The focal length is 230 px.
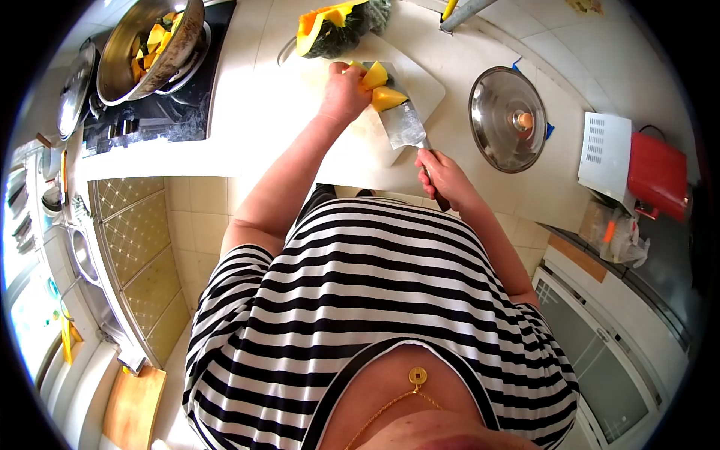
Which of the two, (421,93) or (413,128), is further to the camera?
(421,93)

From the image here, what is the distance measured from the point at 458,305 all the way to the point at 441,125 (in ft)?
1.561

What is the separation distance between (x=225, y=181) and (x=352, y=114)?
1.173 meters

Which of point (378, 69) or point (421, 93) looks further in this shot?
point (421, 93)

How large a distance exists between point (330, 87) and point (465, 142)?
0.391 meters

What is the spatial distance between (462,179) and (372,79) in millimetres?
228

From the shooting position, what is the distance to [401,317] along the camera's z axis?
182mm

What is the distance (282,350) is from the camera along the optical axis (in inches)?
5.76

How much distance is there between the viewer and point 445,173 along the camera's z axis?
33.6 centimetres

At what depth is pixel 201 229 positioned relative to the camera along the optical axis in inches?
50.24

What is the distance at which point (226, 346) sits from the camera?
0.149 meters

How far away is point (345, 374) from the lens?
14.3cm

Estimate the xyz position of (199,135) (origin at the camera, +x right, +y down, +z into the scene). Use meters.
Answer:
(-0.384, -0.254, 0.427)

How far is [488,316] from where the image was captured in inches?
6.72

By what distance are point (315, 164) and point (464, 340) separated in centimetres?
29.3

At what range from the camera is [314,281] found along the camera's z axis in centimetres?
18.6

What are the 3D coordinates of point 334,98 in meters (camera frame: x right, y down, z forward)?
(-0.032, -0.211, 0.300)

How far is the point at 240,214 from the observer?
11.56 inches

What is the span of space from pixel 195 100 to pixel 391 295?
1.994 ft

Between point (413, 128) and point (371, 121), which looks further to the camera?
point (371, 121)

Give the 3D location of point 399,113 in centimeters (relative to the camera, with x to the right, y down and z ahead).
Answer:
(7.8, -22.4, 36.2)
